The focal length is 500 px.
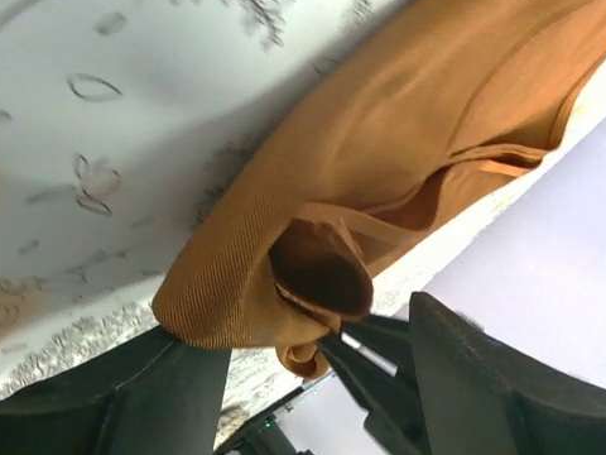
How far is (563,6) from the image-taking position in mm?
159

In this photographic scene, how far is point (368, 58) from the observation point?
0.383 ft

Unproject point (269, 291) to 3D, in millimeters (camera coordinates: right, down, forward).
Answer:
(-9, 18, 137)

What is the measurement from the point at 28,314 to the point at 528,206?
27.84 inches

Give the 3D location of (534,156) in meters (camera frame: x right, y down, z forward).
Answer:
(0.142, -0.044, 0.296)

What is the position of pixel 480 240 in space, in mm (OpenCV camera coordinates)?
(271, 20, 742)

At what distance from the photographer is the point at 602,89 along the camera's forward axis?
419 mm

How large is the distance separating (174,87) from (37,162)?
0.086 ft

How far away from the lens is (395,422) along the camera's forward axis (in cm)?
19.9

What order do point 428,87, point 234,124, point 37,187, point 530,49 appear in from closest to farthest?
point 37,187 → point 234,124 → point 428,87 → point 530,49

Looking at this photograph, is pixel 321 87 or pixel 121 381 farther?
pixel 321 87

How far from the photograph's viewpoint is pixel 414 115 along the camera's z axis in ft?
0.537

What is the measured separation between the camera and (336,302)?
15.6 cm

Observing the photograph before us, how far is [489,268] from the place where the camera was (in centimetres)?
73.9

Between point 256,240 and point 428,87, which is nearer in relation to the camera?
point 256,240

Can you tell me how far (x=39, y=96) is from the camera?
0.074 metres

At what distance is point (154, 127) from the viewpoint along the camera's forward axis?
9.4 centimetres

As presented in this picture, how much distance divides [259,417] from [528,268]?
1.429 ft

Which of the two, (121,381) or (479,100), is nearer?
(121,381)

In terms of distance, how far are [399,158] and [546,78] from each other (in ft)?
0.363

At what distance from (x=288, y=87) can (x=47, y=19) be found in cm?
5.6

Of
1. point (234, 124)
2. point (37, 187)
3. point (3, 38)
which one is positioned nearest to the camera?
point (3, 38)

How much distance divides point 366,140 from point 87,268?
87 millimetres
